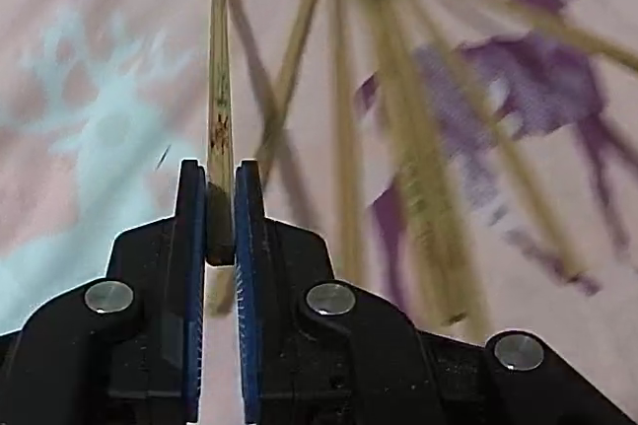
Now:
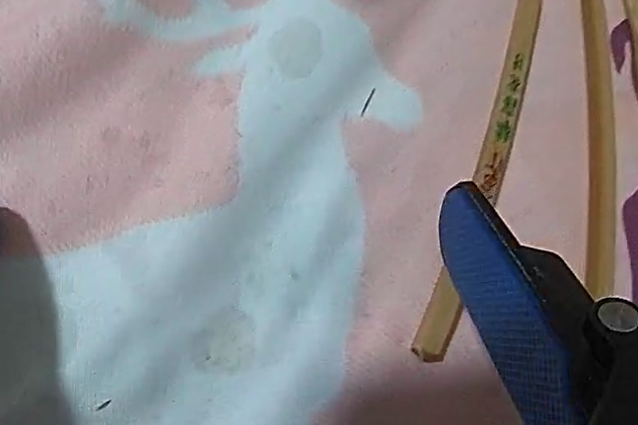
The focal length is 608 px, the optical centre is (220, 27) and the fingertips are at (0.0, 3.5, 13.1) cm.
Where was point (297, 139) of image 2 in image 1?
[116, 184]
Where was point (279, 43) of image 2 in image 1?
[102, 127]
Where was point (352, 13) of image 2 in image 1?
[151, 101]
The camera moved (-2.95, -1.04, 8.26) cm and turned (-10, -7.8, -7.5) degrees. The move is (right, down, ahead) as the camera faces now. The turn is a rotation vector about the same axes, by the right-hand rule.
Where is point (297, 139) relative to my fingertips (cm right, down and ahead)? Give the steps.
In image 1: (116, 184)
Lens distortion: small
Without the rotation = (116, 184) rotated by (10, 7.8, 7.5) degrees = (189, 64)
Parallax in x = 189 − 297 = -108 px
Pixels from centre = 189 − 220 = -31 px
Depth = (focal length × move right − pixels from centre × move ahead) / parallax = (608 × (-2.95) − (-31) × 8.26) / (-108) = (-1793.6 − (-256.06)) / (-108) = -1537.54 / (-108) = 14.2 cm
Right of the camera = (x − centre x) × depth / focal length = (297 − 220) × 14.2 / 608 = 1.8 cm
Down from the camera = (y − centre y) × depth / focal length = (139 − 27) × 14.2 / 608 = 2.6 cm
From the fingertips = (right, down, depth) − fingertips = (1.8, 2.6, 14.2) − (0.0, 3.5, 13.1) = (1.8, -0.9, 1.1) cm
Between the fingers? maybe
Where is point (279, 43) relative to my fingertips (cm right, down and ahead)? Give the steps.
In image 1: (102, 127)
Lens distortion: small
Without the rotation = (102, 127) rotated by (10, 7.8, 7.5) degrees = (182, 9)
Parallax in x = 182 − 279 = -97 px
Pixels from centre = 182 − 220 = -38 px
Depth = (focal length × move right − pixels from centre × move ahead) / parallax = (608 × (-2.95) − (-38) × 8.26) / (-97) = (-1793.6 − (-313.88)) / (-97) = -1479.72 / (-97) = 15.3 cm
Right of the camera = (x − centre x) × depth / focal length = (279 − 220) × 15.3 / 608 = 1.5 cm
Down from the camera = (y − centre y) × depth / focal length = (43 − 27) × 15.3 / 608 = 0.4 cm
From the fingertips = (right, down, depth) − fingertips = (1.5, 0.4, 15.3) − (0.0, 3.5, 13.1) = (1.5, -3.1, 2.2) cm
Between the fingers? no
